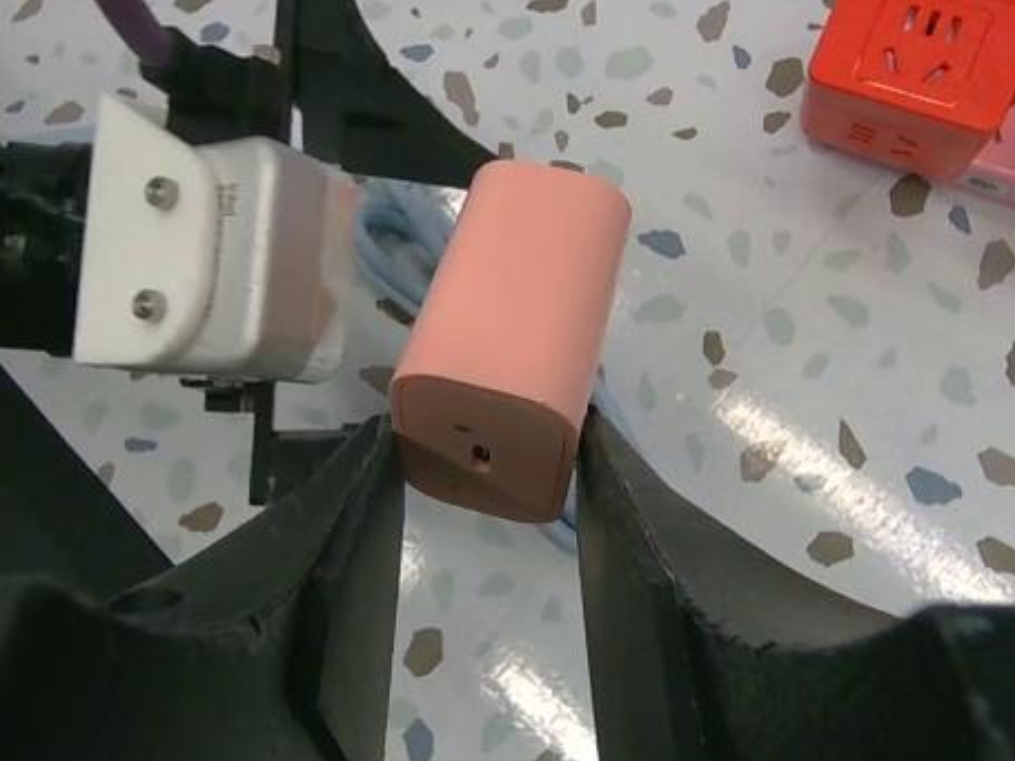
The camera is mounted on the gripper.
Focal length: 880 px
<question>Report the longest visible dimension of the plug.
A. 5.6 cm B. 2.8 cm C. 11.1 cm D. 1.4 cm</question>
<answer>A.</answer>
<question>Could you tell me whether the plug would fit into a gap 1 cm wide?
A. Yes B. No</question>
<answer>B.</answer>
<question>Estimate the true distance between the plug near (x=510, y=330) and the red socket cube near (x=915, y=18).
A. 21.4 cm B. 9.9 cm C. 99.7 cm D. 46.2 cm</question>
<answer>A.</answer>
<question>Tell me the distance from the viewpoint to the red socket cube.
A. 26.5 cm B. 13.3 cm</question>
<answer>A.</answer>
